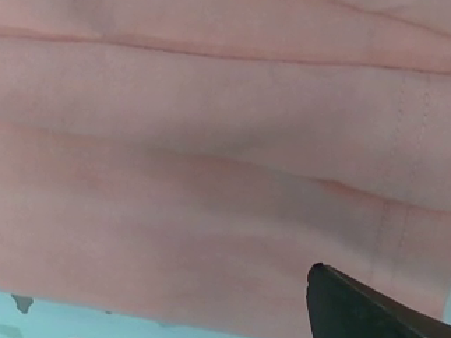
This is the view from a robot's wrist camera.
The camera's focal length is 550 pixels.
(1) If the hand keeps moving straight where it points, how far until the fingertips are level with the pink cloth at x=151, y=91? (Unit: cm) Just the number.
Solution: 6.8
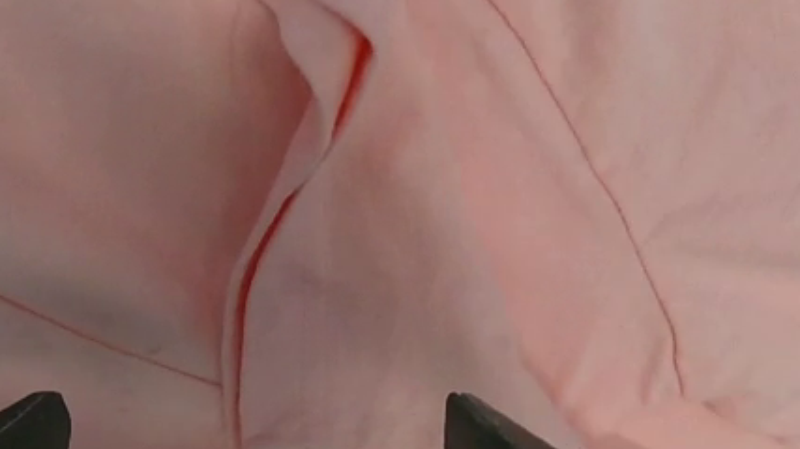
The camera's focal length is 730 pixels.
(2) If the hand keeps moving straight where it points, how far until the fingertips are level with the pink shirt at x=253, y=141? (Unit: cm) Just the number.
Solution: 5.6
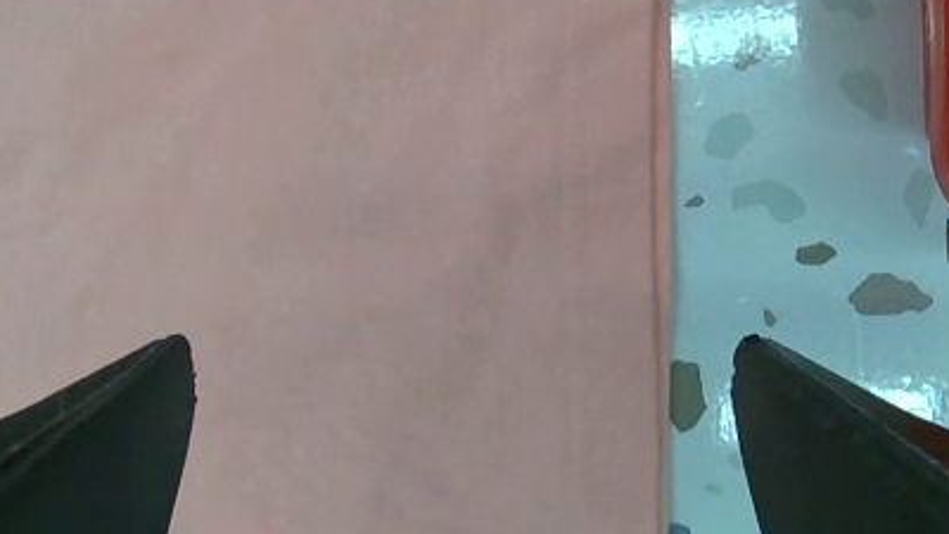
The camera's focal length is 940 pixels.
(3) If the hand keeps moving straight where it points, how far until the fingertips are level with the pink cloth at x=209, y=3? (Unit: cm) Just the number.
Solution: 15.0
